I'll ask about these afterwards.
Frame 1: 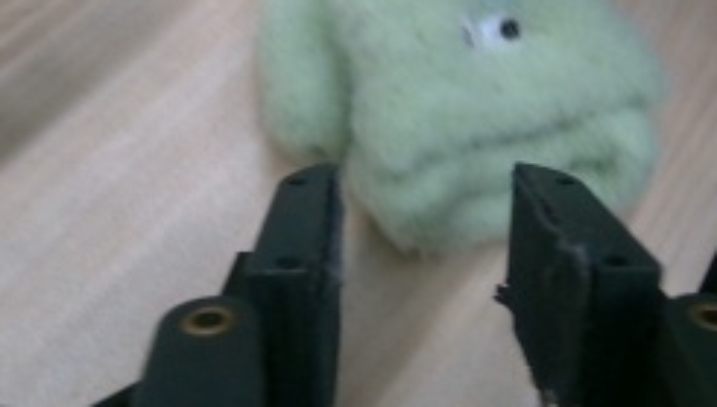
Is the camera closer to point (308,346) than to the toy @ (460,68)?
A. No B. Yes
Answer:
B
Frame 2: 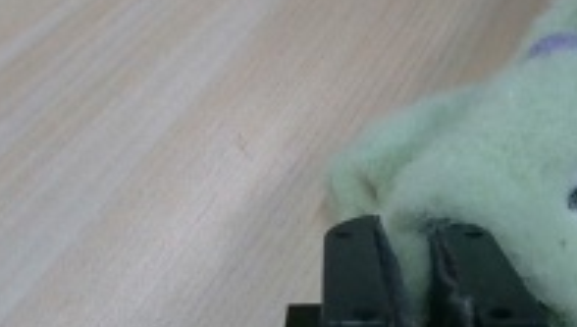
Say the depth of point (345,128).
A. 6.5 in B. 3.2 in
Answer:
A
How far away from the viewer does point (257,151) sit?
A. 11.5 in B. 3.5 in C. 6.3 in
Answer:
C
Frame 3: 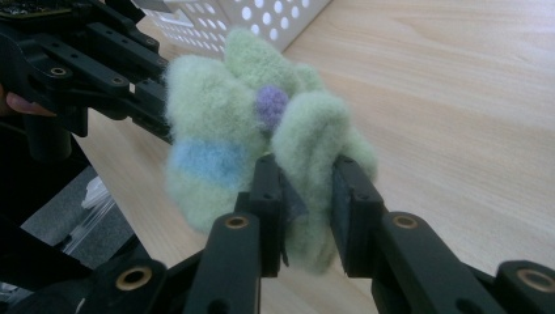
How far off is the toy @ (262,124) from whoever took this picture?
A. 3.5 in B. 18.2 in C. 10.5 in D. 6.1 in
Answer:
A
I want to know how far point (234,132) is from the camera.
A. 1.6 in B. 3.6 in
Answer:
B
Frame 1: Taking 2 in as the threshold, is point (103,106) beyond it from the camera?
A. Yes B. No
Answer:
A
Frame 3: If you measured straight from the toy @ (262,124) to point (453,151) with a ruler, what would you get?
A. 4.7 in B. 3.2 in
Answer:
A
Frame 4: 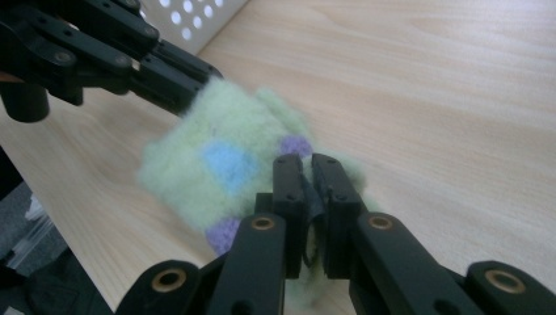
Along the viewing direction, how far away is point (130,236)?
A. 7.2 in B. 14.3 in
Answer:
A
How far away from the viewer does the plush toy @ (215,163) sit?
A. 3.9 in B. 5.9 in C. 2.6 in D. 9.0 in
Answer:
A
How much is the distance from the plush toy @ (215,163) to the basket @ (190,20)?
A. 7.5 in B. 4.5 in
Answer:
A
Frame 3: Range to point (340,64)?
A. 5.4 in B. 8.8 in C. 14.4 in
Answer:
B
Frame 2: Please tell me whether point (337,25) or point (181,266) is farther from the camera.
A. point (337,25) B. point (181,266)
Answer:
A
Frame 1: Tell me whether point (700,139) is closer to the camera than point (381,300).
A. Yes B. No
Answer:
B
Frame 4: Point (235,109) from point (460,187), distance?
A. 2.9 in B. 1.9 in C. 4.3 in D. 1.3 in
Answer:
C
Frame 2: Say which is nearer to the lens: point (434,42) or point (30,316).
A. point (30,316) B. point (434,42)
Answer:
A
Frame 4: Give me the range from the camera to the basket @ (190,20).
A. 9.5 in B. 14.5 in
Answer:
A
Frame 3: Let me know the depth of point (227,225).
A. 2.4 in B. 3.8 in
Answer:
A
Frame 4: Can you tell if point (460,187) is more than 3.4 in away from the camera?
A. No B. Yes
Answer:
B
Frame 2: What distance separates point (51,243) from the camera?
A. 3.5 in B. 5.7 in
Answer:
B
